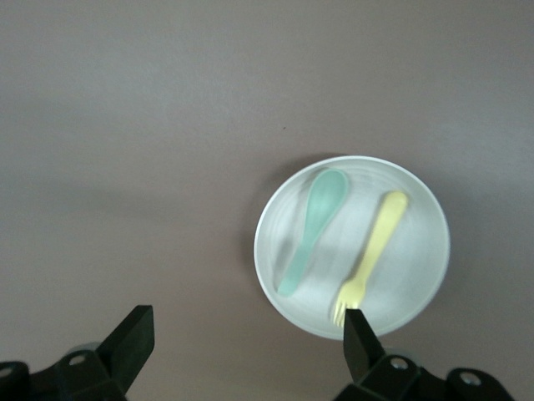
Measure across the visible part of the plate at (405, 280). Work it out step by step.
Actual size ≈ 20.1 cm
Edges: (255, 257), (449, 236)
Apparent size = √((449 − 255)² + (257 − 236)²) = 195 px
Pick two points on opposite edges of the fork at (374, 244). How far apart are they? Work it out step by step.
Actual size ≈ 16.3 cm
Edges: (337, 324), (400, 191)
Apparent size = √((400 − 337)² + (324 − 191)²) = 147 px
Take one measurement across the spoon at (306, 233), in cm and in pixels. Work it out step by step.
Actual size ≈ 14.9 cm
Edges: (277, 292), (338, 170)
Apparent size = √((338 − 277)² + (292 − 170)²) = 136 px
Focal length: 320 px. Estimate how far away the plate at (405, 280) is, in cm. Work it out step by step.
Distance from the camera = focal length × actual size / apparent size = 320 × 20.1 / 195 = 33.0 cm
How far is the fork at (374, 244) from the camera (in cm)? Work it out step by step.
Distance from the camera = focal length × actual size / apparent size = 320 × 16.3 / 147 = 35.5 cm
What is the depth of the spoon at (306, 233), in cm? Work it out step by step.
Distance from the camera = focal length × actual size / apparent size = 320 × 14.9 / 136 = 35.1 cm
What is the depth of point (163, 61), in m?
0.32
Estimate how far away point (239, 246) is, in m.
0.36
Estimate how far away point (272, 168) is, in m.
0.34
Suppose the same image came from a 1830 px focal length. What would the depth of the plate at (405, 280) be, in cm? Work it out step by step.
Distance from the camera = focal length × actual size / apparent size = 1830 × 20.1 / 195 = 188.6 cm
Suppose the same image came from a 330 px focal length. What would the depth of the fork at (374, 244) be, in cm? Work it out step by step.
Distance from the camera = focal length × actual size / apparent size = 330 × 16.3 / 147 = 36.6 cm
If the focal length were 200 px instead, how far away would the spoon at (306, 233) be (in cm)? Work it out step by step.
Distance from the camera = focal length × actual size / apparent size = 200 × 14.9 / 136 = 21.9 cm
